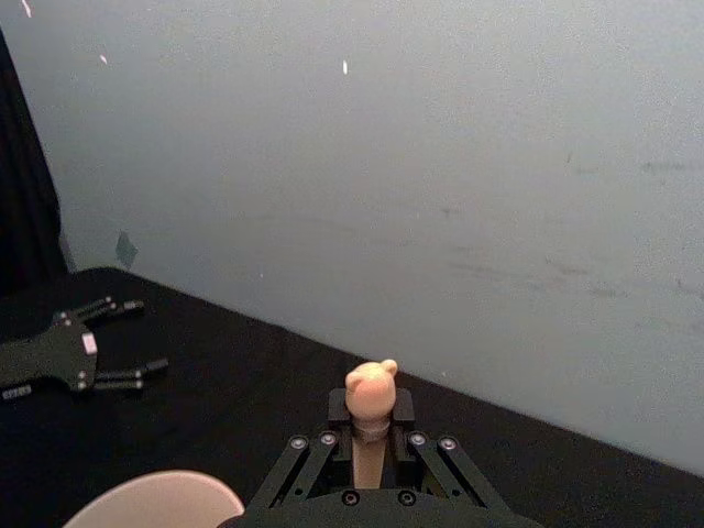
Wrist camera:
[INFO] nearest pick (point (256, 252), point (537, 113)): Point (537, 113)
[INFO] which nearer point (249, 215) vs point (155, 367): Point (155, 367)
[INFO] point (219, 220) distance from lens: 65 centimeters
